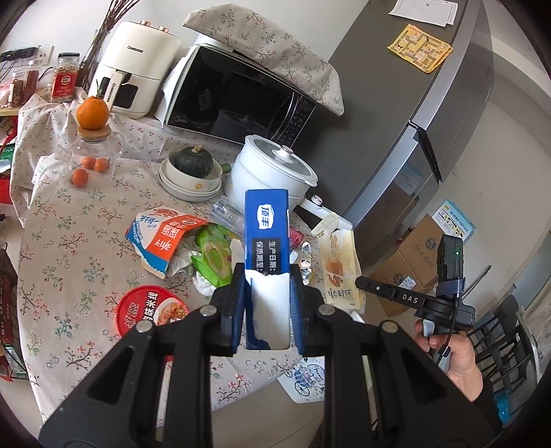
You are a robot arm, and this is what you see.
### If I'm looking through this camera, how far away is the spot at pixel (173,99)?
The depth is 45.9cm.

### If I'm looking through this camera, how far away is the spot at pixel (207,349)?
The depth is 6.4cm.

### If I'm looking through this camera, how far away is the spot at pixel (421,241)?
The depth is 102.0cm.

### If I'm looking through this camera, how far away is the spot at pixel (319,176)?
The depth is 85.6cm.

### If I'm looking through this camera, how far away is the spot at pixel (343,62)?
The depth is 74.8cm.

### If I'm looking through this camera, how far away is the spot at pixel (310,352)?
The depth is 6.6cm.

